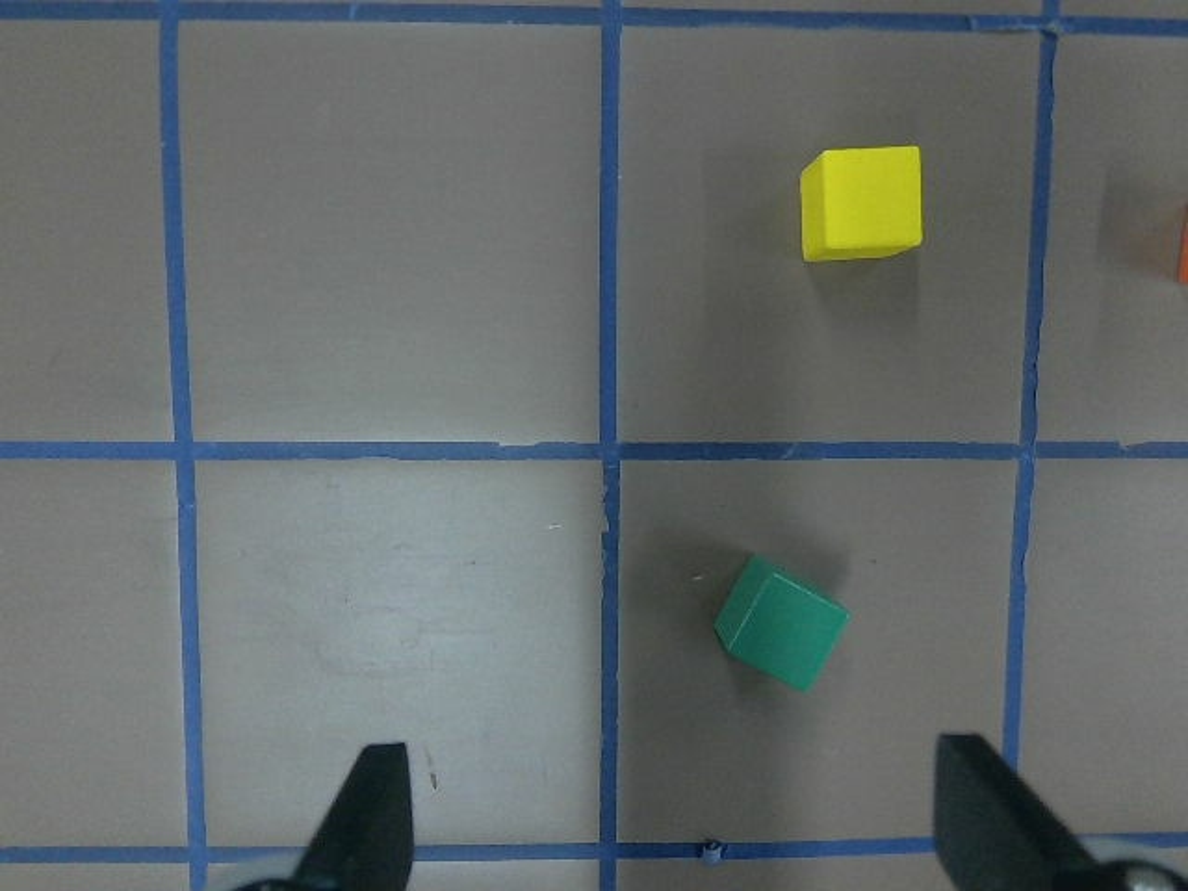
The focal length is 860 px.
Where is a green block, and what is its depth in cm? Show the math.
Position in the image: (782, 626)
Edge pixels: (729, 596), (829, 653)
Apparent size = sqrt((829 - 729)^2 + (653 - 596)^2) = 115 px
Real size ≈ 6.0 cm
Depth = focal length * real size / apparent size = 860 * 6.0 / 115 = 44.9 cm
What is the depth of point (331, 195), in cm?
47.4
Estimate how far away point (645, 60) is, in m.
0.47
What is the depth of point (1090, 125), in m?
0.48
